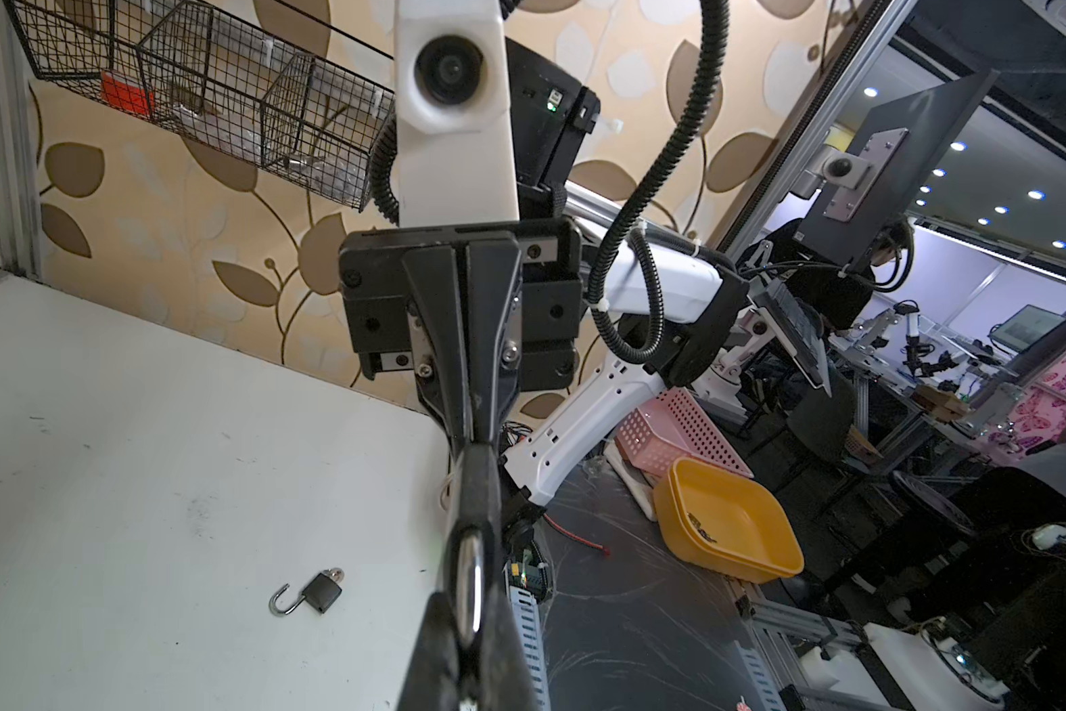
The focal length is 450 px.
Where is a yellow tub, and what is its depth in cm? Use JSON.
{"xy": [726, 531], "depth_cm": 83.7}
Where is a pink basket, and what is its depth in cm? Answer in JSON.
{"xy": [650, 446], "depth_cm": 86.5}
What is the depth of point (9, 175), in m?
0.642
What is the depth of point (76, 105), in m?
0.632
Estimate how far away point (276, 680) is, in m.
0.419
